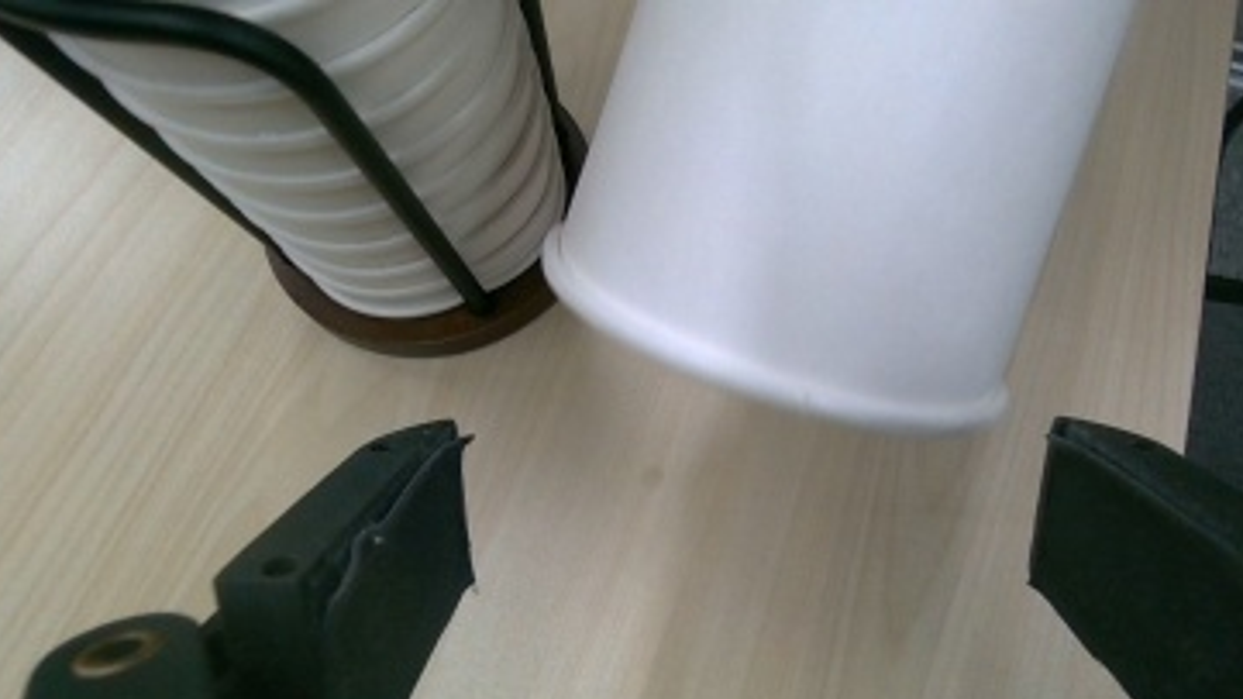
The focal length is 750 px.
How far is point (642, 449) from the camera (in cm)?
22.6
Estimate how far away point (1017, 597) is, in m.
0.212
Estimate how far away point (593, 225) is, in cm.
11.0
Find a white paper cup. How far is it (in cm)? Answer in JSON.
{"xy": [803, 235], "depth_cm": 9.7}
